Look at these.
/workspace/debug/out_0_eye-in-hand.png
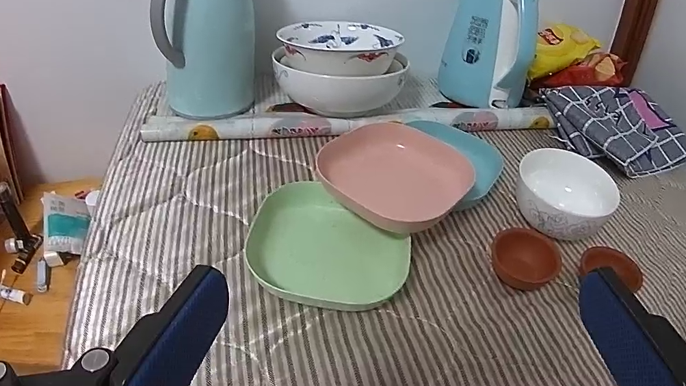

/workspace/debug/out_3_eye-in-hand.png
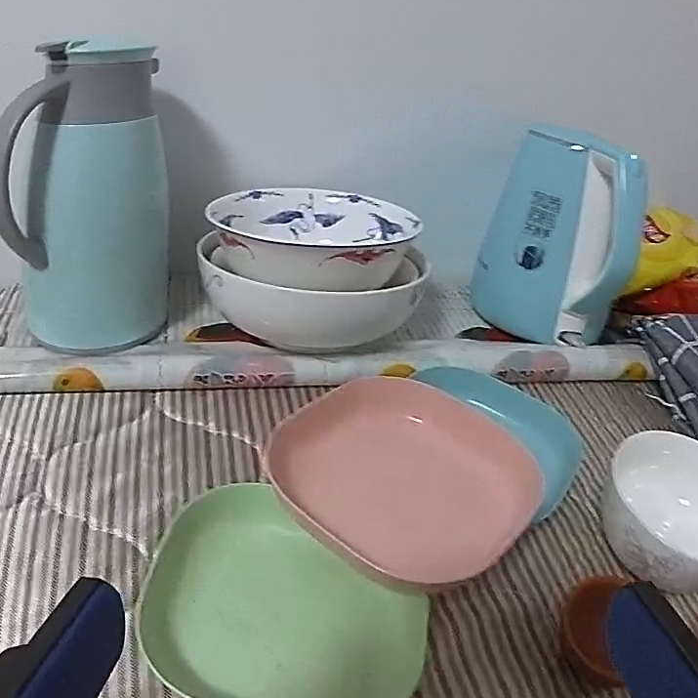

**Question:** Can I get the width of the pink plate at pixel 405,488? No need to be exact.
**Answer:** 142 mm

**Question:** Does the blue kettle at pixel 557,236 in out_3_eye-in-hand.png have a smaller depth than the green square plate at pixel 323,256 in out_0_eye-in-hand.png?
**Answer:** no

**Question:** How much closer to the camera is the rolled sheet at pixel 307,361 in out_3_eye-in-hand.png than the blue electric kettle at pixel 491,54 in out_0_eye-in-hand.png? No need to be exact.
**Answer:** 160 mm

